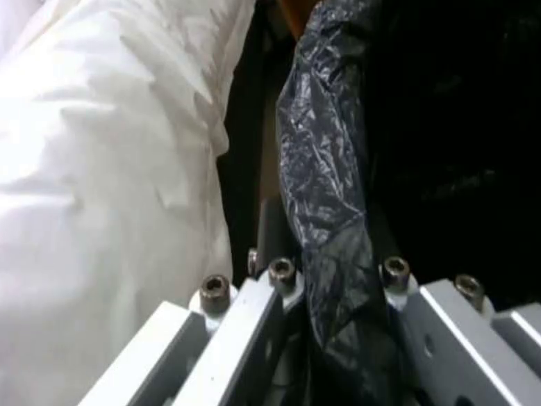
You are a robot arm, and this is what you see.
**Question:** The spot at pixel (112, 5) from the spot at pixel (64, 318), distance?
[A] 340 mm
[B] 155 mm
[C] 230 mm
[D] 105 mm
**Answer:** [A]

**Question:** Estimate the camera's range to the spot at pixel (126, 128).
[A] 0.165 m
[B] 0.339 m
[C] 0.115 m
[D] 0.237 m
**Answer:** [B]

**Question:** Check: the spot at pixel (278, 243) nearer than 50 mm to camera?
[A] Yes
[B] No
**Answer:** [B]

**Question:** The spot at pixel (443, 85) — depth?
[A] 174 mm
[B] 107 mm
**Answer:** [A]

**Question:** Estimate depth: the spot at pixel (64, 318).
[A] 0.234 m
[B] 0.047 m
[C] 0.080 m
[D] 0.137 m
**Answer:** [A]

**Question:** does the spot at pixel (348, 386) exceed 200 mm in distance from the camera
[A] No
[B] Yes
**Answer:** [A]

